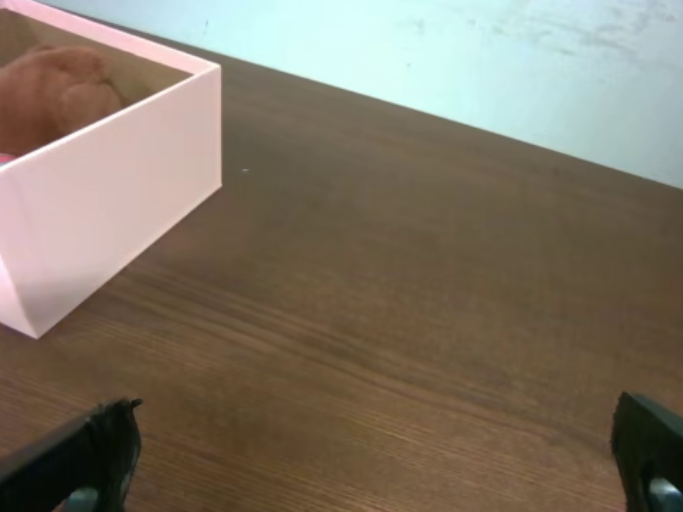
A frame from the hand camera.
Distance from the jaw tips to the brown plush toy at (38,98) along the approach axis?
A. 0.238 meters
B. 0.517 meters
C. 0.110 meters
D. 0.051 meters
Answer: A.
which direction should the robot hand go, and how much, to face the brown plush toy at (38,98) straight on
A. left by 0.211 meters; up by 0.038 meters
B. right by 0.211 meters; down by 0.038 meters
C. left by 0.211 meters; down by 0.038 meters
D. right by 0.211 meters; up by 0.038 meters
Answer: A.
